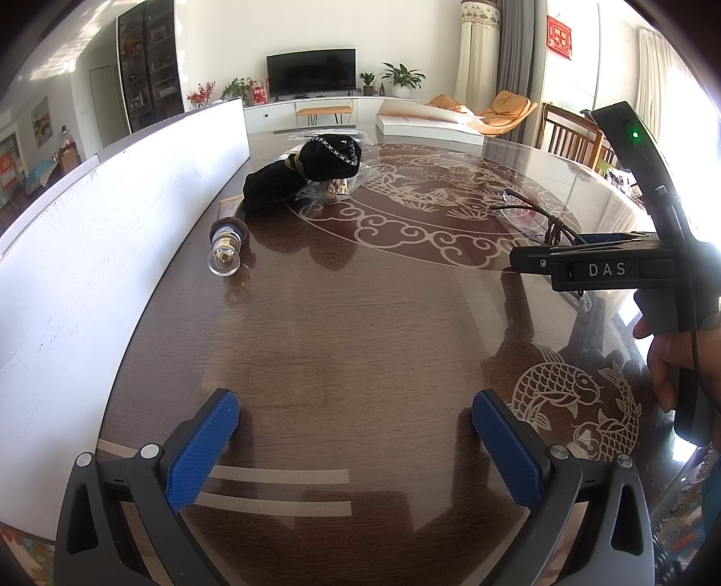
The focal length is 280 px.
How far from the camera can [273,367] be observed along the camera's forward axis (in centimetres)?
13.0

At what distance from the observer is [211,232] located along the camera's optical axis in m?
0.18

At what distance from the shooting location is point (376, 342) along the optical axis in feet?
0.46

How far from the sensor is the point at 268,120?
2.21 metres

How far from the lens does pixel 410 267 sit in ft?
0.58

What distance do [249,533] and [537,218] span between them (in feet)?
1.14

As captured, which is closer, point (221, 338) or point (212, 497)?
point (212, 497)

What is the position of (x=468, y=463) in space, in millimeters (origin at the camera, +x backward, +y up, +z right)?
(-98, -63, 49)

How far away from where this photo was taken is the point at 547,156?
0.50 m

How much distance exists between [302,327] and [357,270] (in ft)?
0.18

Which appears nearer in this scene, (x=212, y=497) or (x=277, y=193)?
(x=212, y=497)

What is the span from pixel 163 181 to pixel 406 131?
0.44 metres

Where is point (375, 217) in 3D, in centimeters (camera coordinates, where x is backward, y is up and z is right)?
(-22.2, 8.0, 1.9)

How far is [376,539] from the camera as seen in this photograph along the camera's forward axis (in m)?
0.08

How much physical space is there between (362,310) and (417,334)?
3.3 cm

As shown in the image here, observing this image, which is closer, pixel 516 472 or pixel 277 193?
pixel 516 472

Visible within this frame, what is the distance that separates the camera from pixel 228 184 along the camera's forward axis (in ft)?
0.96

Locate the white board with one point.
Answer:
(113, 224)
